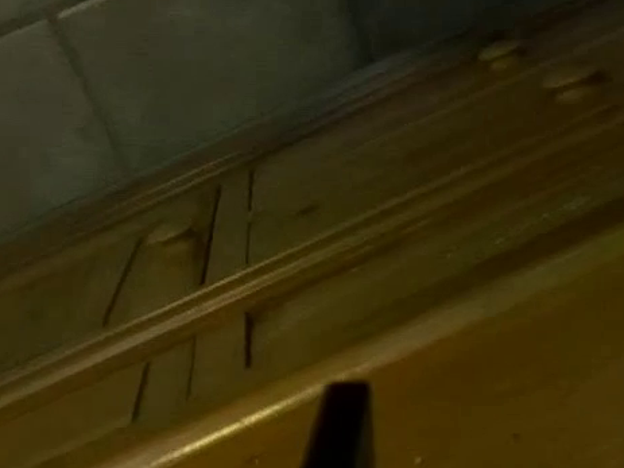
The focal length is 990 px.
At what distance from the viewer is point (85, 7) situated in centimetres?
114.0

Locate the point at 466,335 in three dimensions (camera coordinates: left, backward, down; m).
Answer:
(-0.052, -0.325, 0.034)

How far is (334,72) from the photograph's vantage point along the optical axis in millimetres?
1179

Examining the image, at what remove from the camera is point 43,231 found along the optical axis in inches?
44.41

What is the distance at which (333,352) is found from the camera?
0.336 m

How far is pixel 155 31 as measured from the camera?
1.152m

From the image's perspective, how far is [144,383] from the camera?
55.6cm

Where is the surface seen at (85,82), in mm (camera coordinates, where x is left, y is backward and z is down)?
(247, -1164, -167)

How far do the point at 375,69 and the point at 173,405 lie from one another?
820mm

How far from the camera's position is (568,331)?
326 millimetres

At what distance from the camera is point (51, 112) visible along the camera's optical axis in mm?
1170

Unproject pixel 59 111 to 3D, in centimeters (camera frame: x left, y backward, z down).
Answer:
(27.6, -117.1, -13.5)

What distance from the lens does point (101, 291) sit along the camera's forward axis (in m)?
0.784

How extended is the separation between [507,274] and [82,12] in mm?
902
